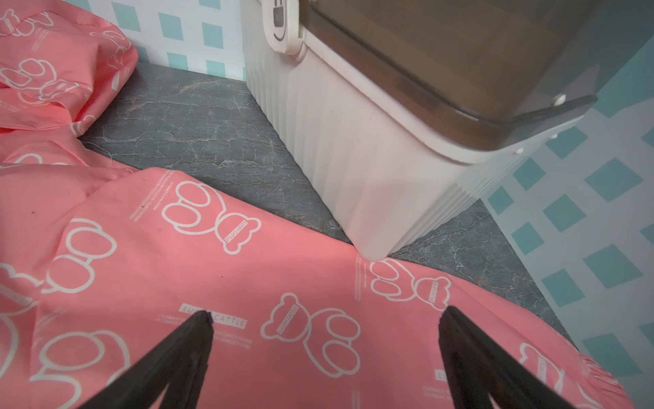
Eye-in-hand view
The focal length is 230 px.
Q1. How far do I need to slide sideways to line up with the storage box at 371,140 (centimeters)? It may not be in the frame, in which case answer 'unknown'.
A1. right 3.1 cm

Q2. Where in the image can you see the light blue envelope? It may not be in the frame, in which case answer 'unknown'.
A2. unknown

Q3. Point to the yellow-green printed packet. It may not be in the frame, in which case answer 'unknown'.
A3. unknown

